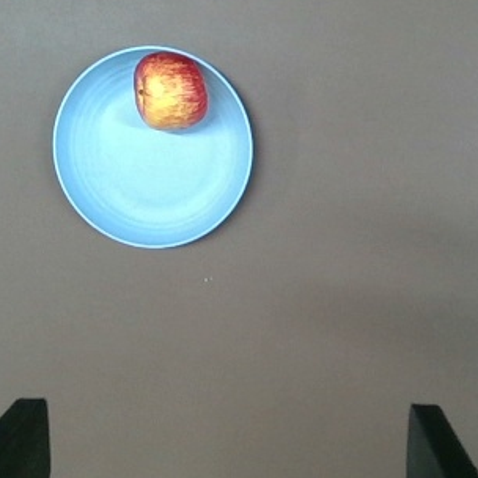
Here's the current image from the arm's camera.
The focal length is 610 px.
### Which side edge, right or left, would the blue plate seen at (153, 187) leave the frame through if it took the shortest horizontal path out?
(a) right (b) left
(b) left

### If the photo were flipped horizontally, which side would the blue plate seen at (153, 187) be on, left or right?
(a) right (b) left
(a) right

